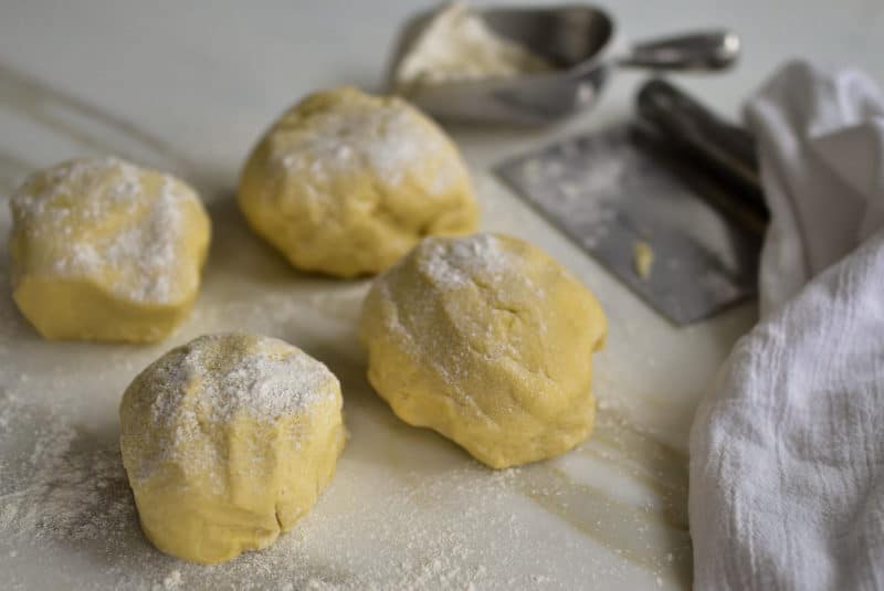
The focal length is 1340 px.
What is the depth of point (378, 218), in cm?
55.2
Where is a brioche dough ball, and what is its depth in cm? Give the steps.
Location: (485, 347)
Edge pixels: (379, 276), (591, 418)
Span in pixels = sqrt((591 - 379)^2 + (418 - 276)^2) = 255 px
Physical span: about 9.4 cm
Depth = focal length * physical span / span in pixels = 1340 * 9.4 / 255 = 49.4 cm
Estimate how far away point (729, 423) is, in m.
0.490
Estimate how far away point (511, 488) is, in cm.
48.9
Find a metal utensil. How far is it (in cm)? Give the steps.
Location: (655, 202)
Edge pixels: (560, 143), (757, 268)
Span in pixels = sqrt((757 - 560)^2 + (268 - 143)^2) = 233 px
Physical span: about 10.6 cm
Depth = focal length * physical span / span in pixels = 1340 * 10.6 / 233 = 61.0 cm
